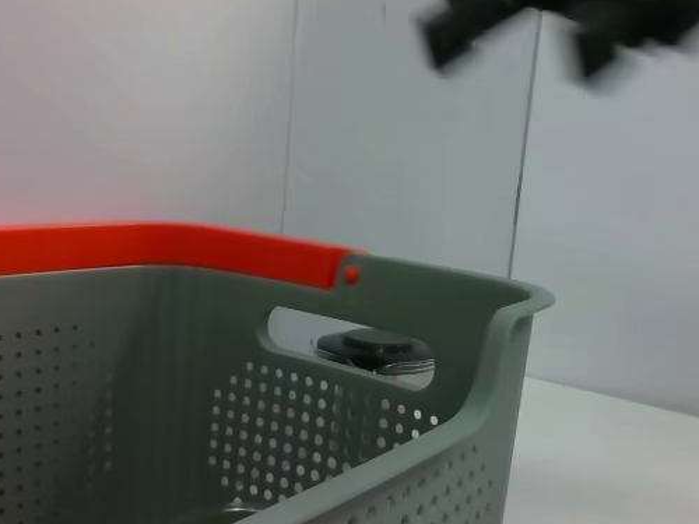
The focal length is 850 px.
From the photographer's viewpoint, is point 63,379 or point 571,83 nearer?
point 63,379

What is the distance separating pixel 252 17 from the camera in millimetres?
540

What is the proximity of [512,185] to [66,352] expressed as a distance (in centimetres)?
55.9

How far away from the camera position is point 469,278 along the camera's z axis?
0.396 meters

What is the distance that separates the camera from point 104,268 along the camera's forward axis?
458 millimetres

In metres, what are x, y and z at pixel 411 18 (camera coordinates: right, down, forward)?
(0.050, -0.194, 0.684)

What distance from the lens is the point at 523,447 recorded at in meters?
0.695

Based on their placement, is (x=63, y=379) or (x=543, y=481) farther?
(x=543, y=481)

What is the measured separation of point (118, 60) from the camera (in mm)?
463

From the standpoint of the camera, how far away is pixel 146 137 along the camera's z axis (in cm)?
48.7

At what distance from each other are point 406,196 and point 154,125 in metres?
0.284

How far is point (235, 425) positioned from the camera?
1.580 feet

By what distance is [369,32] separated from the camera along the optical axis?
0.642m

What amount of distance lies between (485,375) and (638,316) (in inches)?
23.50

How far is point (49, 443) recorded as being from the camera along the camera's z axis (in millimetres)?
447

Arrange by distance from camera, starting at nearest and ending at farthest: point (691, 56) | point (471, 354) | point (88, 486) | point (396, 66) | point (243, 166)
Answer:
point (471, 354) → point (88, 486) → point (243, 166) → point (396, 66) → point (691, 56)

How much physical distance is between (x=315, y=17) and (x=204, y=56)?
108 mm

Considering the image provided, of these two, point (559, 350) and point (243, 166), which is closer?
point (243, 166)

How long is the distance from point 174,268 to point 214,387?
0.071 metres

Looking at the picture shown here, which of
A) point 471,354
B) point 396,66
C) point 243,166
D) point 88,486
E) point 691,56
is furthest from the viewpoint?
point 691,56

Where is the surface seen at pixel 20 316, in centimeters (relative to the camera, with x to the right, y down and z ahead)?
(-16.1, 2.7, 42.6)

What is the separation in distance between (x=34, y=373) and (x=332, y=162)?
27.7cm

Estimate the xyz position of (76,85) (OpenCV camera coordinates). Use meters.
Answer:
(-0.139, -0.090, 0.445)
